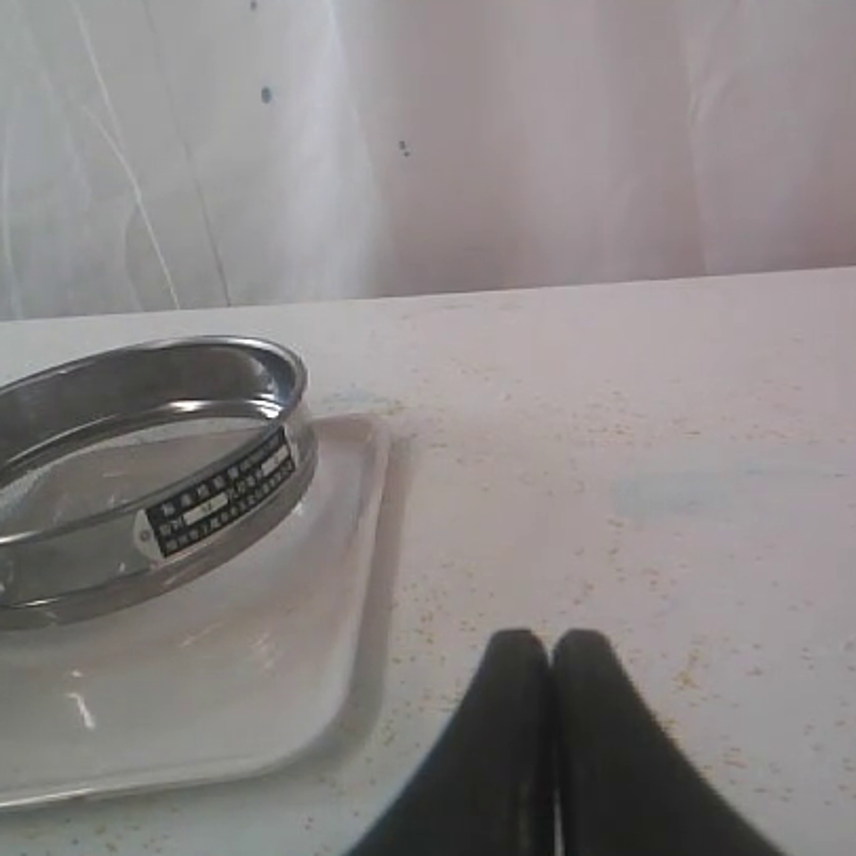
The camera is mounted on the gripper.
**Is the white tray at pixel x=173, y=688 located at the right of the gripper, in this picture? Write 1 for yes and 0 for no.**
0

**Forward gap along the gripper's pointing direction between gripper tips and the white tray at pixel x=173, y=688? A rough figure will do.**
25cm

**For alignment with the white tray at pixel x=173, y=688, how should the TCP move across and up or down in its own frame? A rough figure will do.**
left by 14cm, down by 17cm

